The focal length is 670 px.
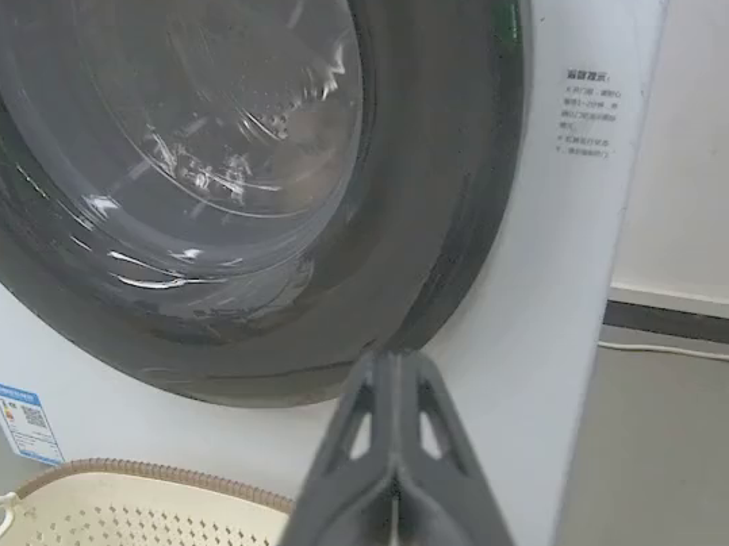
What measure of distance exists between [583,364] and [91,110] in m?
0.43

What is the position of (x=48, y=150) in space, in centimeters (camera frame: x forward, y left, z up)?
(54.1, 25.2, 9.7)

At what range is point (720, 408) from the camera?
0.85 meters

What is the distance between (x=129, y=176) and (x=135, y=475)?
260mm

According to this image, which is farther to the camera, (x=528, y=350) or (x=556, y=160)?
(x=528, y=350)

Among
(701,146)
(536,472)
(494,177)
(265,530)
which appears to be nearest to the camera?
(494,177)

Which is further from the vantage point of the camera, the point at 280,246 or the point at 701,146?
the point at 701,146

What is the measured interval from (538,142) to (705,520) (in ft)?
1.76

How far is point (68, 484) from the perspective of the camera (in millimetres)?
577

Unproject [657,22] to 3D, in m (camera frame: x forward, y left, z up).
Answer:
(0.336, -0.146, 0.125)

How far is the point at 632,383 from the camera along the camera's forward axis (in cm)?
90.2

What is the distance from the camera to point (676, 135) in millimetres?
864

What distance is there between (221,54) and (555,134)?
242mm

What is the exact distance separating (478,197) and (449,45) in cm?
7.7

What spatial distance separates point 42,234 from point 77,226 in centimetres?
2.8

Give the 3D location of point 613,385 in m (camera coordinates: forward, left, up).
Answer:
(0.898, -0.344, -0.156)

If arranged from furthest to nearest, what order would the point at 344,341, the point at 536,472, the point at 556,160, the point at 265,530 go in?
the point at 265,530 > the point at 536,472 > the point at 344,341 > the point at 556,160

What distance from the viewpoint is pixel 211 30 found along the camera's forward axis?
470 millimetres

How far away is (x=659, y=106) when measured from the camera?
0.85 metres

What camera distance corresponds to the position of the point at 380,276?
0.41 m

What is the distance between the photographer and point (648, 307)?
970 mm

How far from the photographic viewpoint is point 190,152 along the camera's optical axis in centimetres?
53.2

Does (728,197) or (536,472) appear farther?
(728,197)
